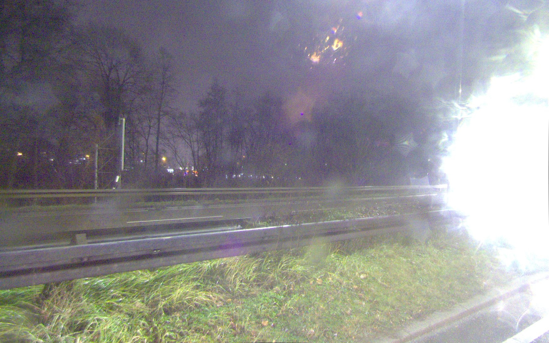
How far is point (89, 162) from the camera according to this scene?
12.4 m

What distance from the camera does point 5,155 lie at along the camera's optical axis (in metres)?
15.1

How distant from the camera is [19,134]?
1642 centimetres

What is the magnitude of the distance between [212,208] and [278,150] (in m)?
12.2

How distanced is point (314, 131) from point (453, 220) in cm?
4659

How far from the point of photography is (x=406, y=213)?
4970 millimetres

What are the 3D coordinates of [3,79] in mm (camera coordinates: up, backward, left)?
(5126, -15885, 15415)

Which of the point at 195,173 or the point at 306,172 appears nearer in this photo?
the point at 195,173

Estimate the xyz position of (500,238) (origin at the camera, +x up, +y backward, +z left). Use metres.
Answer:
(-1.33, -6.03, -4.79)

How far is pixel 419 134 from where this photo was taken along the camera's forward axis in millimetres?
38940

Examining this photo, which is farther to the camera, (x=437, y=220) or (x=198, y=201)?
(x=198, y=201)

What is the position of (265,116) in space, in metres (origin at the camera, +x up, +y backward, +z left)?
(7.60, -38.75, 1.56)

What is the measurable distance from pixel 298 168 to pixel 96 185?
1398cm

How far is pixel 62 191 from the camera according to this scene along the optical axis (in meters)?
11.0

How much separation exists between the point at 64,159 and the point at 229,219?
35.1ft

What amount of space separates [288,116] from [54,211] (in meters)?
43.0

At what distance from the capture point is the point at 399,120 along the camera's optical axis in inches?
998

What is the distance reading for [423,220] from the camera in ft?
17.4

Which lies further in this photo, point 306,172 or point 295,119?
point 295,119

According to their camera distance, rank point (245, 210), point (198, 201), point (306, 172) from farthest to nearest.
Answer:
1. point (306, 172)
2. point (198, 201)
3. point (245, 210)

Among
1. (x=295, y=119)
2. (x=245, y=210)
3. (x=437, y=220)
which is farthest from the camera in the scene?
(x=295, y=119)

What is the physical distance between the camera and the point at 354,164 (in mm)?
26297

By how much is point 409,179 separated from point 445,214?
25.5 meters
